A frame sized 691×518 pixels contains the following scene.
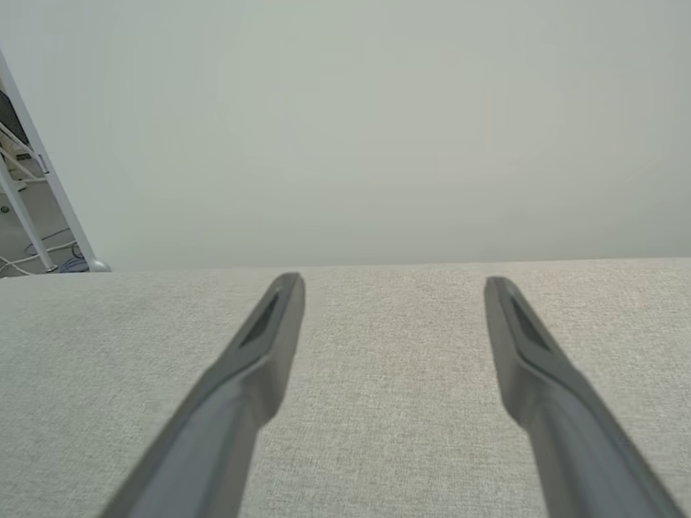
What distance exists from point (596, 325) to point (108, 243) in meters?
0.847

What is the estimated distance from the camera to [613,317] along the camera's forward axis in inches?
13.59

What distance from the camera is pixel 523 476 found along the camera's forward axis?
243 mm

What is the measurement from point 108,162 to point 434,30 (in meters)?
0.576

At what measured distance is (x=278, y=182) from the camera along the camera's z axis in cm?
71.5

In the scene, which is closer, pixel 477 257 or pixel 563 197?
pixel 563 197

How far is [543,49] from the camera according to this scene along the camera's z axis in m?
0.522

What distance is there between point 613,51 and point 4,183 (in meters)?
1.644

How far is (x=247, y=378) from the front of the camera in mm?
80

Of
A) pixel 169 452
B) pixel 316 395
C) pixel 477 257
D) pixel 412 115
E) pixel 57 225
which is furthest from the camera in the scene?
pixel 57 225

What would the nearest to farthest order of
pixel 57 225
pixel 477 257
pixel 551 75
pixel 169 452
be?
1. pixel 169 452
2. pixel 551 75
3. pixel 477 257
4. pixel 57 225

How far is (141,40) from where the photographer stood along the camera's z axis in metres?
0.653

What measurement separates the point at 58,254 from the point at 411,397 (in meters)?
1.667

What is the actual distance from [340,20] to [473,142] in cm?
23.5

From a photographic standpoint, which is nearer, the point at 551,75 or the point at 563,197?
the point at 551,75

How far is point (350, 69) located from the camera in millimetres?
596

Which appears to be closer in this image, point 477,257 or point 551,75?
point 551,75

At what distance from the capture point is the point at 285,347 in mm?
92

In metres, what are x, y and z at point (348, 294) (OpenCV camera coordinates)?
(0.003, 0.034, 0.436)

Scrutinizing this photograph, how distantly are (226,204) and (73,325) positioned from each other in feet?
1.149

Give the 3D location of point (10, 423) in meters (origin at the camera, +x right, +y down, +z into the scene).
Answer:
(-0.246, 0.121, 0.346)

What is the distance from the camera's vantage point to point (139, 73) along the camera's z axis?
68.0cm

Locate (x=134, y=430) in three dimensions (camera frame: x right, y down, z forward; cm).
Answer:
(-14.2, 11.6, 31.7)
